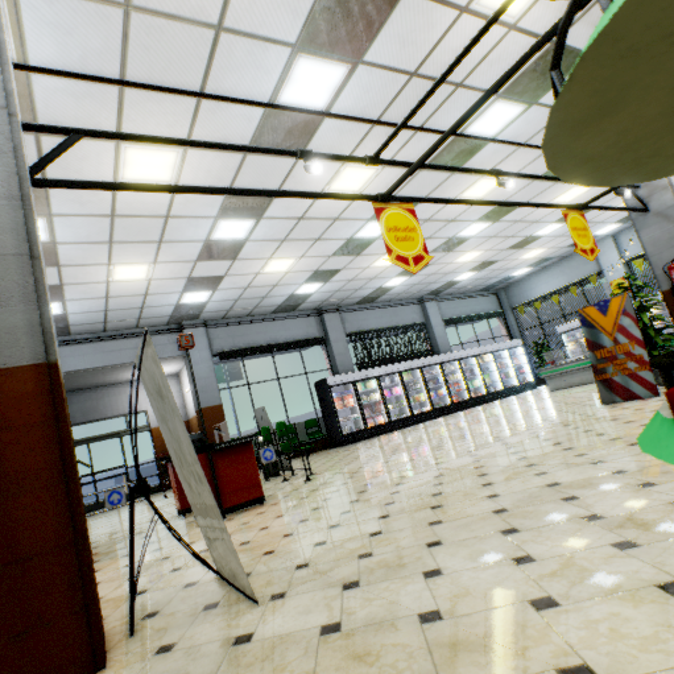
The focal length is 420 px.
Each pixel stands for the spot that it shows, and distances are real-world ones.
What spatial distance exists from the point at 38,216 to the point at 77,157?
155 cm

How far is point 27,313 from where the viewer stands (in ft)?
7.10

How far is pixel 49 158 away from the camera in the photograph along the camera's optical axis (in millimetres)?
2857

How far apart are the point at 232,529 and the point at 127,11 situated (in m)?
5.27

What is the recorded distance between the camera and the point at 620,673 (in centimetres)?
120

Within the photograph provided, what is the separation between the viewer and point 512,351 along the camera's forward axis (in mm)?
19750

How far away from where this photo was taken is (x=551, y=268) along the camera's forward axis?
19304 mm

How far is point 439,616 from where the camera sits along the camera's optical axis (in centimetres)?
172

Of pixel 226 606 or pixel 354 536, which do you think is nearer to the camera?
pixel 226 606

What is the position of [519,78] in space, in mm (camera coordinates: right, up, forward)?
(2644, 3782, 6606)

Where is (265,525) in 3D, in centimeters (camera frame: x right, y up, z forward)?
(-76, -199, 431)

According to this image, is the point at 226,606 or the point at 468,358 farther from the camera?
the point at 468,358

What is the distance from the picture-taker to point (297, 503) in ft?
17.0

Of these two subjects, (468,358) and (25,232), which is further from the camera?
(468,358)

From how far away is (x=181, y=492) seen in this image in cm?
655

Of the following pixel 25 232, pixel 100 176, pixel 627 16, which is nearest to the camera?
pixel 627 16

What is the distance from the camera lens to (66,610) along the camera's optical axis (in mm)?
1871

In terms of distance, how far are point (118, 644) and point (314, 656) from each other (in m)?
1.31

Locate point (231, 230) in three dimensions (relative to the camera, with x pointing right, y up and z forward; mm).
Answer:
(-2131, 2107, 8387)

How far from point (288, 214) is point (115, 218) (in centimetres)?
316

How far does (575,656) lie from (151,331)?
1293 cm

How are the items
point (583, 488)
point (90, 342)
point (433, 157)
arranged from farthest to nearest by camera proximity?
point (90, 342)
point (433, 157)
point (583, 488)

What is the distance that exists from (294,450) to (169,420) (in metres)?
5.51
